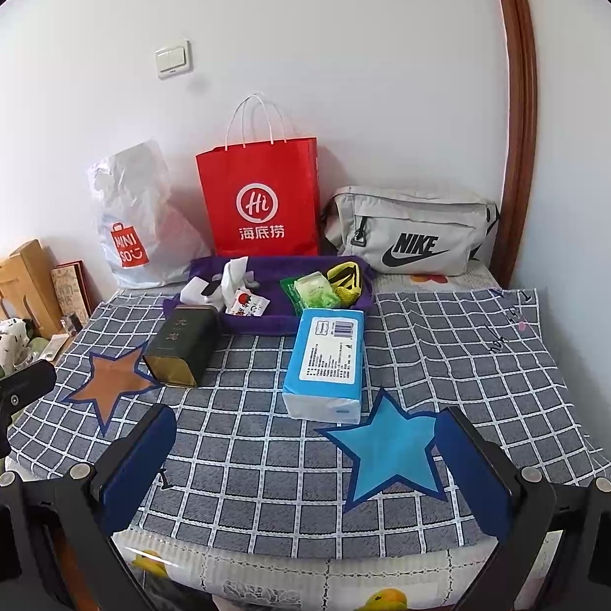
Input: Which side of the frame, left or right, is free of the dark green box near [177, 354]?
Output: right
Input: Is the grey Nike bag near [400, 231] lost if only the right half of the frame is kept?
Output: no
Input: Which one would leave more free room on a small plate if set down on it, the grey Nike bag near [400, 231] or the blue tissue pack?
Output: the blue tissue pack
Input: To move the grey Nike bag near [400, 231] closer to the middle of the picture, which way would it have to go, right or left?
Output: left
